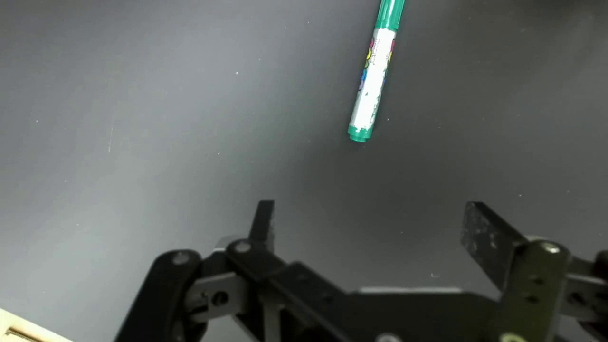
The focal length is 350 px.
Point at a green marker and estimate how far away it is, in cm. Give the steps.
Location: (374, 80)
Edges: (364, 67), (387, 72)
Size in the image = √((387 - 364)² + (72 - 67)²) = 24 px
True size ≈ 1.8 cm
Distance = focal length × true size / size in the image = 350 × 1.8 / 24 = 26.2 cm
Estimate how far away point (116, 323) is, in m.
0.365
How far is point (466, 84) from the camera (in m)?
0.288
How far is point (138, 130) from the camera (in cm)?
29.7
